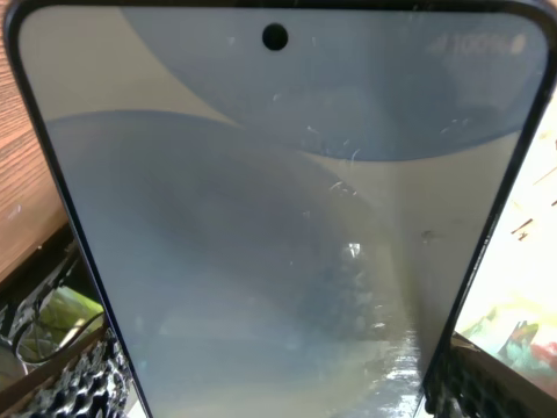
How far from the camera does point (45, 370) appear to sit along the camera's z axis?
6.8cm

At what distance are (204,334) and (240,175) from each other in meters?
0.041

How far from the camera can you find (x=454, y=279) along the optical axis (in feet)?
0.237

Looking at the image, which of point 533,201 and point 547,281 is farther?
point 547,281

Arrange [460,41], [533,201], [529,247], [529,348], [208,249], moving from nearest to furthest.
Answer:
1. [460,41]
2. [208,249]
3. [533,201]
4. [529,247]
5. [529,348]

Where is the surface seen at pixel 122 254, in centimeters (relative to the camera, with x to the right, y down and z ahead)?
(-3.1, 0.9, 7.4)

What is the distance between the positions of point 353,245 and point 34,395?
5.9 centimetres

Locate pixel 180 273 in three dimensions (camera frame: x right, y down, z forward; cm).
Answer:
(-2.0, 1.3, 7.6)

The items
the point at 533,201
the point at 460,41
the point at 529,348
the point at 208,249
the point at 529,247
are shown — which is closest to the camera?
the point at 460,41

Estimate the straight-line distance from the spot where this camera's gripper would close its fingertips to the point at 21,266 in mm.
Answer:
390

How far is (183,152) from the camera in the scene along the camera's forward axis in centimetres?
6.3

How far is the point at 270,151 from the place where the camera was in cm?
6.2

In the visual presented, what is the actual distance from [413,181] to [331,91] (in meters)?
0.021

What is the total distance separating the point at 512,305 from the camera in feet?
3.652

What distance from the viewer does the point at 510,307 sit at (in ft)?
3.666

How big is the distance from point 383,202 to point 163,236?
0.041 meters

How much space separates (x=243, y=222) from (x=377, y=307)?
34 millimetres

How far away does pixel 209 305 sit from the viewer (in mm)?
80

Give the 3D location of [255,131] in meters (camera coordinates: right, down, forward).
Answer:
(-0.004, -0.012, 0.061)

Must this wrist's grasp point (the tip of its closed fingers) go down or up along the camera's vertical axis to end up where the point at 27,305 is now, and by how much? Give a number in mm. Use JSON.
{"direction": "down", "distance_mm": 63}

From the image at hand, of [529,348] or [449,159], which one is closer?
[449,159]

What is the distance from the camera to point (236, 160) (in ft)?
0.208

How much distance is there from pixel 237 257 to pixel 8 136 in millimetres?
227

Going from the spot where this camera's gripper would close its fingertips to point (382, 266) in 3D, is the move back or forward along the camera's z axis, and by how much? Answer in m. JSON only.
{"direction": "back", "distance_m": 0.023}

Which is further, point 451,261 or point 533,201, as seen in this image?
point 533,201

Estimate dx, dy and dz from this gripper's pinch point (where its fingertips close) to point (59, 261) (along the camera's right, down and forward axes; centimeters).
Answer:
(-24.0, 2.4, 31.8)

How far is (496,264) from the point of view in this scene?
3.413 ft
